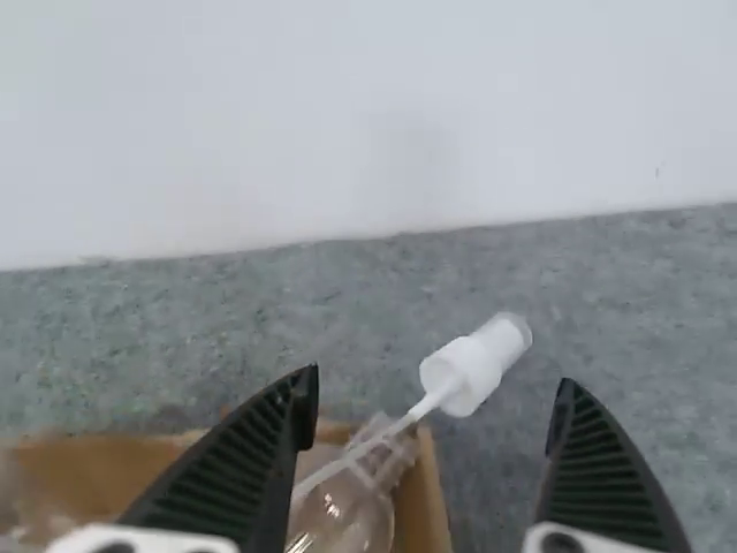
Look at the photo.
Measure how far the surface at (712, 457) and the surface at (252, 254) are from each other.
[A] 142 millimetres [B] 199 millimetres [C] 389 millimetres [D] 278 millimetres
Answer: D
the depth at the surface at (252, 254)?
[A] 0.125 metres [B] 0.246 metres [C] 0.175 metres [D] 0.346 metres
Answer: D
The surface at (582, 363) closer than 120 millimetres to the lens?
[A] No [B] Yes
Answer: A
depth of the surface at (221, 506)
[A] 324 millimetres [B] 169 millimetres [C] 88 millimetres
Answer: C
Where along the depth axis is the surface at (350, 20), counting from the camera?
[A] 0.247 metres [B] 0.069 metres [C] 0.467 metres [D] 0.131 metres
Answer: A
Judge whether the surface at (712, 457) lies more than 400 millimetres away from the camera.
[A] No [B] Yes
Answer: A
